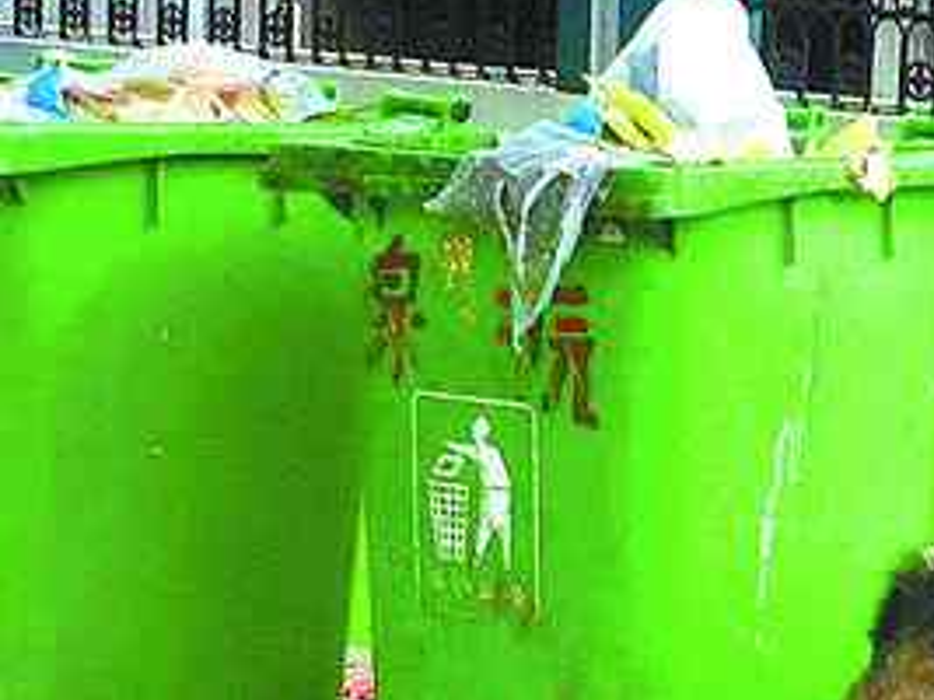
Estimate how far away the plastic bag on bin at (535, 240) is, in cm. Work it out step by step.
Endpoints: (462, 161), (549, 308)
Physical span ≈ 26.4 cm
Span in the image = √((549 - 462)² + (308 - 161)²) = 171 px
Focal length ≈ 3660 px
Distance = focal length × physical span / span in the image = 3660 × 26.4 / 171 = 565.1 cm
